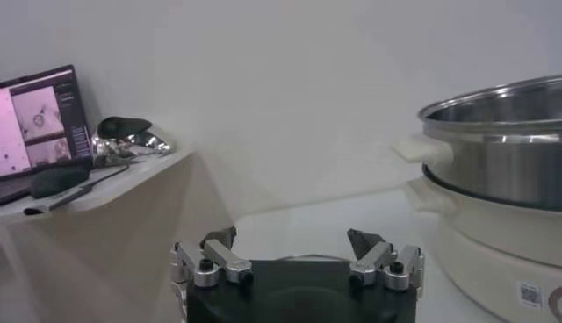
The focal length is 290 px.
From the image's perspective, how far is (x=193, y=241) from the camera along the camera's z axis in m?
0.809

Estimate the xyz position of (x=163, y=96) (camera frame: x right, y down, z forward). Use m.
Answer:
(-0.296, -0.164, 0.719)

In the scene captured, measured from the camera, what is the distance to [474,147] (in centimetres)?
26.7

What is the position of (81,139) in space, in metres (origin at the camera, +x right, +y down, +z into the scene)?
(-0.509, -0.058, 0.725)

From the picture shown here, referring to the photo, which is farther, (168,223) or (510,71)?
(168,223)

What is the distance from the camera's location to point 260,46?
26.16 inches

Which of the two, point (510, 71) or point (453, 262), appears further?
point (510, 71)

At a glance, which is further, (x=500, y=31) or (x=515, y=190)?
(x=500, y=31)

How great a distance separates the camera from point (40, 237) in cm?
86.8

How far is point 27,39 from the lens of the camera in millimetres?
725

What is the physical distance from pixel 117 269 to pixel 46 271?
247 mm

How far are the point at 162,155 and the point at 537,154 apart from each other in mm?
644

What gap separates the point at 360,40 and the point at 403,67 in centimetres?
11.2

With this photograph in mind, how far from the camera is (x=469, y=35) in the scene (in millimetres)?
609

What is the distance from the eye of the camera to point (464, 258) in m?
0.327

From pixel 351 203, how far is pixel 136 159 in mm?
511

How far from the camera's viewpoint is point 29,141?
751mm

